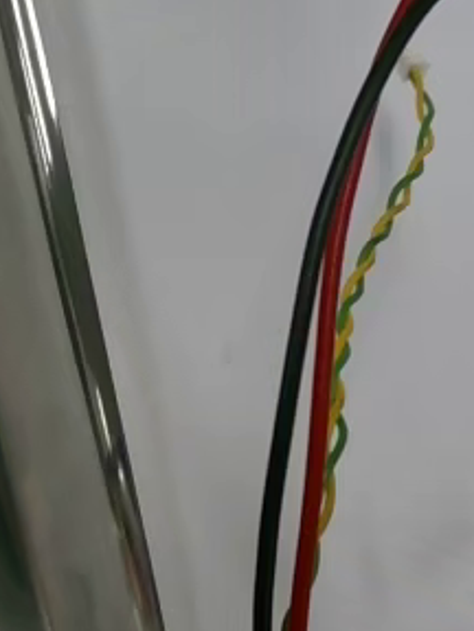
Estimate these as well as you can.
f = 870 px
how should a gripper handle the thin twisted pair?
gently, without pulling hard
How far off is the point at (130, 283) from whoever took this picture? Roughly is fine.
roughly 176 mm
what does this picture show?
a few colored wires hang in front of a plain pale grey background, with a shiny metallic or clear edge running down the left side.
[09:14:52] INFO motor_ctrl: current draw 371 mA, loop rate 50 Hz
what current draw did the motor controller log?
it logged a current draw of 371 mA.
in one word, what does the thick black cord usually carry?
electricity
